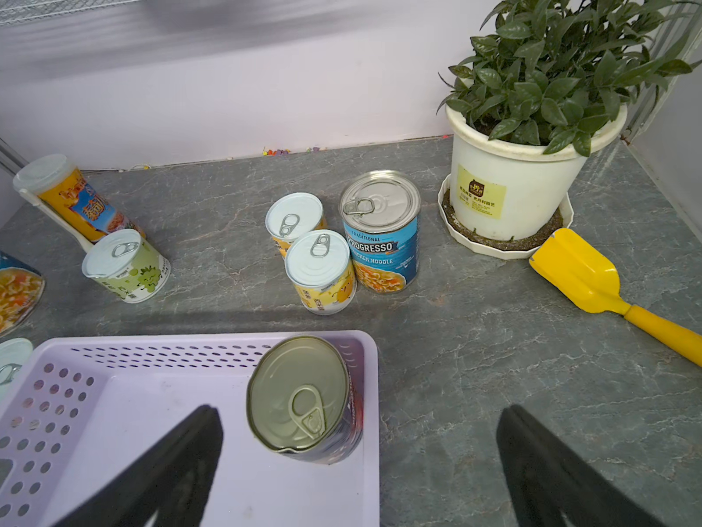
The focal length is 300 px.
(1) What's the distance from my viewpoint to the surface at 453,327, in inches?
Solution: 13.0 in
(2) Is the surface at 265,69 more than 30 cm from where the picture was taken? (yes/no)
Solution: yes
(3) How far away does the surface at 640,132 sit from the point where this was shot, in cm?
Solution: 47.6 cm
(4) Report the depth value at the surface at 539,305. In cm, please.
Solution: 32.7 cm
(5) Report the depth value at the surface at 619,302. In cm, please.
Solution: 30.5 cm
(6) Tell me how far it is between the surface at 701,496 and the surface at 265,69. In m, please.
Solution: 0.656 m
